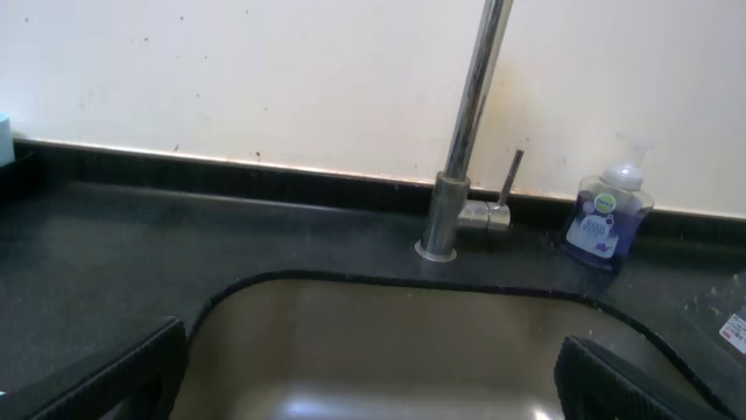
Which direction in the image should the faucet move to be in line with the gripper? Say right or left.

left

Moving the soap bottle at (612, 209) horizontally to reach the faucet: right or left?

left

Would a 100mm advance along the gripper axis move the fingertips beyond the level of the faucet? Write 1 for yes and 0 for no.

0

